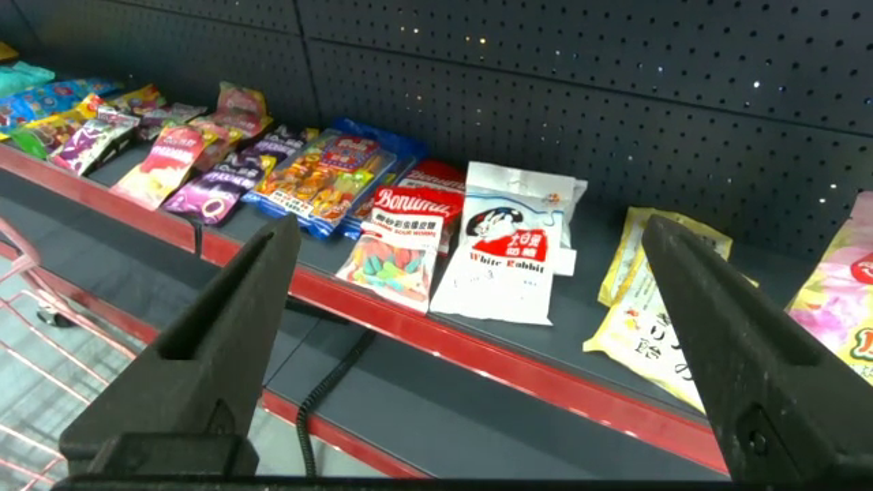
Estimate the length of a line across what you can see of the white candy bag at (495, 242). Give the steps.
Real size ≈ 12.1 cm
Edge pixels: (460, 234), (558, 257)
Size in pixels = sqrt((558 - 460)^2 + (257 - 234)^2) = 101 px
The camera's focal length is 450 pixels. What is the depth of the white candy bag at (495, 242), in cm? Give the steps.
Distance = focal length * real size / size in pixels = 450 * 12.1 / 101 = 53.9 cm
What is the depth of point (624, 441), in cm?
79.8
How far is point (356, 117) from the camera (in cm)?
77.1
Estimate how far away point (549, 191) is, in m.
0.591
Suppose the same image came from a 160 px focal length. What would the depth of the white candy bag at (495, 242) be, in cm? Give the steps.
Distance = focal length * real size / size in pixels = 160 * 12.1 / 101 = 19.2 cm
